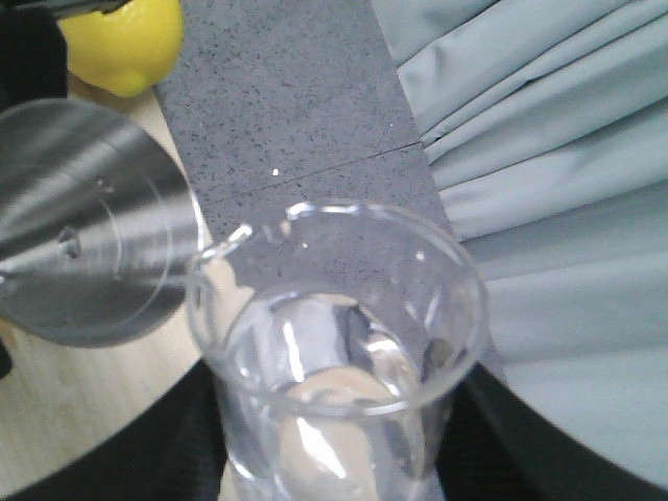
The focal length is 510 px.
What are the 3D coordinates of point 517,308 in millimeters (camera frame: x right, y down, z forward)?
(191, 73, 548)

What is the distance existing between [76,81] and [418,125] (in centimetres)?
36.9

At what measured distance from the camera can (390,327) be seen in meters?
0.105

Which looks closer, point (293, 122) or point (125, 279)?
point (125, 279)

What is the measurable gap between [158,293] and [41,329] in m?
0.022

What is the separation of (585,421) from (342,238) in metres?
0.553

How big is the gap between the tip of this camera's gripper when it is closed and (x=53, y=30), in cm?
10.4

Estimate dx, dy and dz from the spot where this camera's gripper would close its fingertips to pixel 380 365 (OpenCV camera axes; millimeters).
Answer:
(7, -8, -20)

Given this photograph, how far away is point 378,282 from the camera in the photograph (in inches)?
4.27

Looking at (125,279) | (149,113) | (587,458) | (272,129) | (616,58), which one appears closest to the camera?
(587,458)

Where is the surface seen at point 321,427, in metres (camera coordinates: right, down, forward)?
(-0.002, 0.025, 0.068)

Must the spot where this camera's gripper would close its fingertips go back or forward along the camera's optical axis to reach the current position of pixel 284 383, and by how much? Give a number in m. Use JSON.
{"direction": "back", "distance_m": 0.023}

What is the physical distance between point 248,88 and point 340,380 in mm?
324

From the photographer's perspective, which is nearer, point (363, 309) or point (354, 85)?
point (363, 309)

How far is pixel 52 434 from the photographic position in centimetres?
21.9

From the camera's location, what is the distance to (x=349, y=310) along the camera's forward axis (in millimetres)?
104

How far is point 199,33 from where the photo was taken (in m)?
0.358

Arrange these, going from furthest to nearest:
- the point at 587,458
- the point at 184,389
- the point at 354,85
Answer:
the point at 354,85 → the point at 184,389 → the point at 587,458

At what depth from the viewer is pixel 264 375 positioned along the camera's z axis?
9.5 centimetres

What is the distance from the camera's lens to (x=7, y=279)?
10.3 cm

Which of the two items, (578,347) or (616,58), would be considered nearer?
(616,58)

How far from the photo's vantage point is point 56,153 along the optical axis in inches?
4.01

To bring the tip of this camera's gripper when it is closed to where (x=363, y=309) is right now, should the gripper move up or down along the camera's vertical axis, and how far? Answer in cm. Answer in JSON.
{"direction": "up", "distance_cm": 1.7}

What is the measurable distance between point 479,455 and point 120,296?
77mm

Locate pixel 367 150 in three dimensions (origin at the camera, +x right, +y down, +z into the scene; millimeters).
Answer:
(28, -83, 477)

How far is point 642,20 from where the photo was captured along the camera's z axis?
40.6cm

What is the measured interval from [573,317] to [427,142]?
0.234 metres
